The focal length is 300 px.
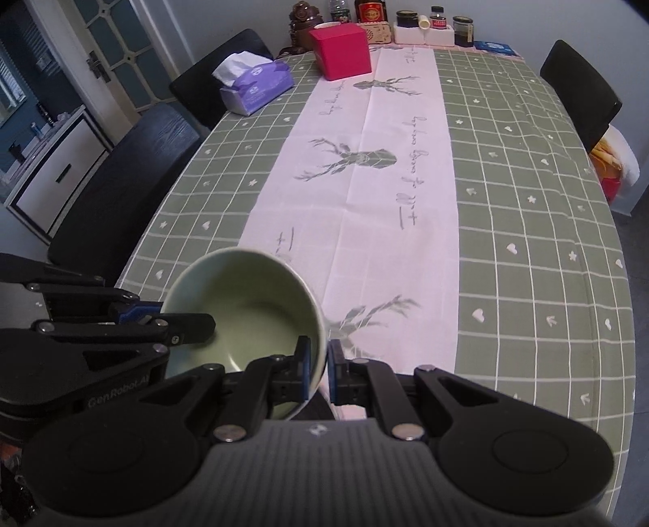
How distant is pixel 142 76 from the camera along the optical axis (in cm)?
124.2

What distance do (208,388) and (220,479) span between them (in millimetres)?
36

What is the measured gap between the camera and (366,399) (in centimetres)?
9.3

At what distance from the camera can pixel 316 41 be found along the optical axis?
57.1 cm

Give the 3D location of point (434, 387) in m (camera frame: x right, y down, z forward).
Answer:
(0.032, 0.032, 0.077)

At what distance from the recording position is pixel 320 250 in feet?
1.315

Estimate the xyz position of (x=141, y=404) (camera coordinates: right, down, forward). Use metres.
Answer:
(-0.043, 0.032, 0.060)

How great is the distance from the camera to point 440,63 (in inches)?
24.84

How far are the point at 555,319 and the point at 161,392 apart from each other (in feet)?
1.292

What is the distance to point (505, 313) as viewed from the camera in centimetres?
30.6

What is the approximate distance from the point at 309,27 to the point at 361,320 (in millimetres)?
915

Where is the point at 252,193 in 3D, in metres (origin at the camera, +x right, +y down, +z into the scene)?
(-0.111, -0.132, 0.486)

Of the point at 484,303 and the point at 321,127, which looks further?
the point at 321,127

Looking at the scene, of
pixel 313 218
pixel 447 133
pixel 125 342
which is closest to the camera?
pixel 125 342

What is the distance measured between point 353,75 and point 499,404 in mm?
789

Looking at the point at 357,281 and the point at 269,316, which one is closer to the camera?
the point at 269,316

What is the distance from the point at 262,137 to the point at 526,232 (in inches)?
19.98

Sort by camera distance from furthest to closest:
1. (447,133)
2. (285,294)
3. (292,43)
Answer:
1. (292,43)
2. (447,133)
3. (285,294)

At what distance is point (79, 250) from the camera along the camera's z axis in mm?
409

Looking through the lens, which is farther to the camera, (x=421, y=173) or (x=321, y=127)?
(x=321, y=127)

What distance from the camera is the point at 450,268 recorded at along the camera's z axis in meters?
0.350

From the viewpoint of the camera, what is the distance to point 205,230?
0.466 meters

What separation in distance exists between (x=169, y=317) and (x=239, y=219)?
33.7cm
